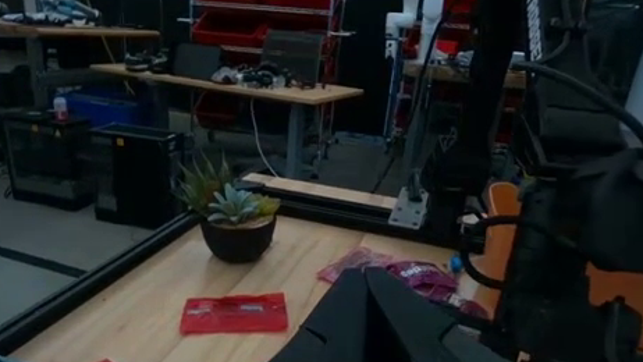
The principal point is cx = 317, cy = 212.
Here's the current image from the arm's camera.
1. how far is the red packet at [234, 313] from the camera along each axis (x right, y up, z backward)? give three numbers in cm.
[-8.8, -11.1, -48.7]
